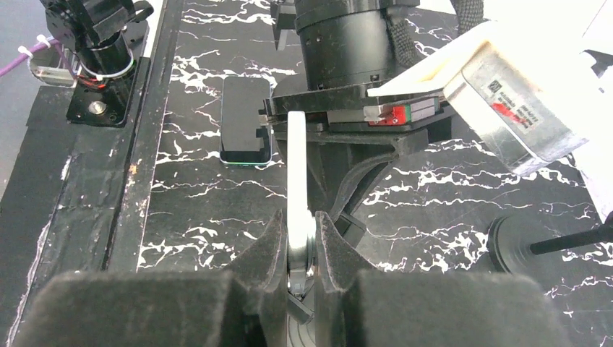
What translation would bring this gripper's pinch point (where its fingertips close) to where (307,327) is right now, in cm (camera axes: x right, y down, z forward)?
(0.2, 15.2, 20.6)

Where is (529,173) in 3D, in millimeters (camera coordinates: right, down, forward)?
(74, -1, 103)

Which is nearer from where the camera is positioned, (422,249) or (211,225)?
(211,225)

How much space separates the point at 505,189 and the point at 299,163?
1.644ft

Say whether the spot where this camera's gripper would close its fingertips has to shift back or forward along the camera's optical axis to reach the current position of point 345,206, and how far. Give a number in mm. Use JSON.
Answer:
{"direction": "forward", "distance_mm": 74}

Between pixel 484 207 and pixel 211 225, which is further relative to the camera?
pixel 484 207

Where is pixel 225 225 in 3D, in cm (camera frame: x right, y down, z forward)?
(-10.2, 6.0, 39.1)

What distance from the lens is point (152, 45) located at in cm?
48.3

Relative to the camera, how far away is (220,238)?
38.3 cm

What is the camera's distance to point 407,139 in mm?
134

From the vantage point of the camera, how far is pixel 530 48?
0.09 m

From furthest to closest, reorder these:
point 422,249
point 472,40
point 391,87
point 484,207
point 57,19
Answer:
point 484,207, point 422,249, point 57,19, point 391,87, point 472,40

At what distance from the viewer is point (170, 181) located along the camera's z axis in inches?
15.71

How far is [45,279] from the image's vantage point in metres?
0.33

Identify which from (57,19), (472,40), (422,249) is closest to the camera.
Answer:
(472,40)

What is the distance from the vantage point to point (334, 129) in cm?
16.2

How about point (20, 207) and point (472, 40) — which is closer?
point (472, 40)

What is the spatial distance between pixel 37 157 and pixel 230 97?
0.821 feet

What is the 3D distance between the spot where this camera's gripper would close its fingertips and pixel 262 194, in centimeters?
27.4

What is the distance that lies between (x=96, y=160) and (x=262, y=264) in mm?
403

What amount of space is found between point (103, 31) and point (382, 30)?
352 millimetres

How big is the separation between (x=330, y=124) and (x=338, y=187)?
42mm

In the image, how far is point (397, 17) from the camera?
15.0 centimetres

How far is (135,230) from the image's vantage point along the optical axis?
36.9cm

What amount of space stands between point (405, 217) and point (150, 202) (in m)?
0.34

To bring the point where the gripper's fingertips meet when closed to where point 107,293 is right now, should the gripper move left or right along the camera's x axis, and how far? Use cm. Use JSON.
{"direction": "left", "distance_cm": 1.9}

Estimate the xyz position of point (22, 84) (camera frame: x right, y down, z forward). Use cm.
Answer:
(-37.9, -12.3, 41.3)
